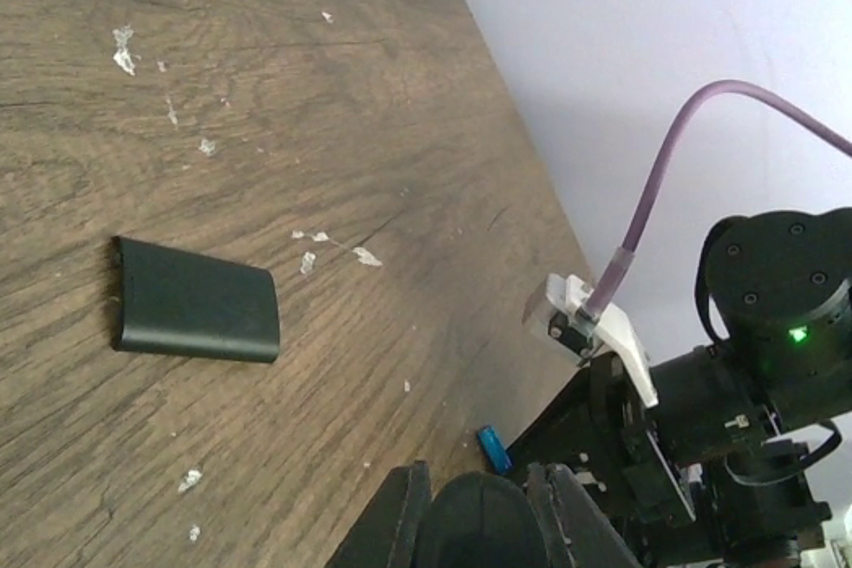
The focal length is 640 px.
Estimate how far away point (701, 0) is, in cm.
66.6
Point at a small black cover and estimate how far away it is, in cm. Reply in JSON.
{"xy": [187, 303], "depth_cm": 22.0}
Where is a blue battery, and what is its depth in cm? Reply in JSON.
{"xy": [488, 436], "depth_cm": 38.0}
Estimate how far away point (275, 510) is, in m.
0.232
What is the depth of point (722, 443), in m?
0.327
